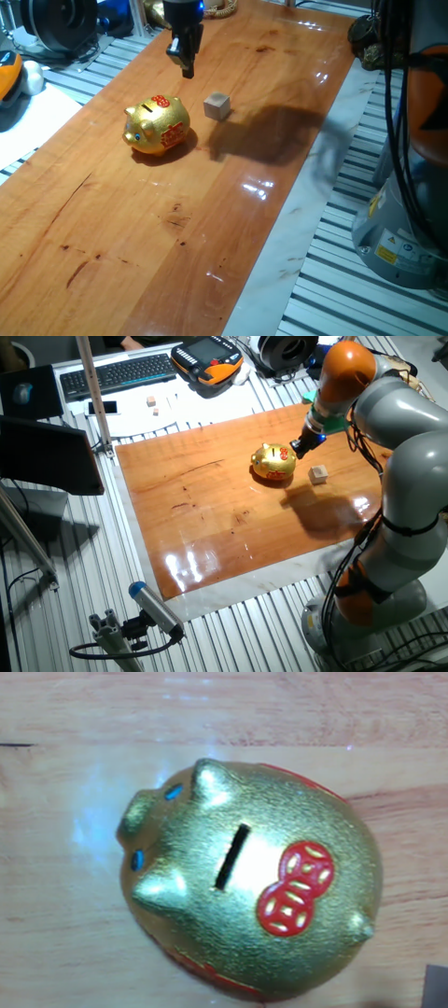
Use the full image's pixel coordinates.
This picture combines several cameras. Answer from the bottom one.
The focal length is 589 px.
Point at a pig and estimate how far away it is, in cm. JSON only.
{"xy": [255, 879], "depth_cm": 30.0}
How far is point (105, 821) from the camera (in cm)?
42.9
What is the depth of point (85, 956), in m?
0.429
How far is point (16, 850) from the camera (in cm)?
43.2
